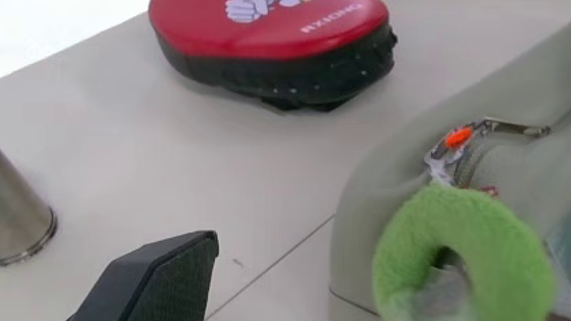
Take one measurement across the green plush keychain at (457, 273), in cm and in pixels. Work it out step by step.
Physical span: about 6.3 cm
Edges: (383, 236), (546, 318)
Apparent span = sqrt((546 - 383)^2 + (318 - 236)^2) = 182 px
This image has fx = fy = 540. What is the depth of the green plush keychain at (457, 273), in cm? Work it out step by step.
Depth = focal length * physical span / apparent span = 540 * 6.3 / 182 = 18.7 cm
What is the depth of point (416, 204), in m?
0.185
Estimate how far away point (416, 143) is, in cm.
22.0
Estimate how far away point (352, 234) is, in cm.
22.3
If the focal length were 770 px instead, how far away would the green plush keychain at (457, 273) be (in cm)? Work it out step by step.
Depth = focal length * physical span / apparent span = 770 * 6.3 / 182 = 26.7 cm
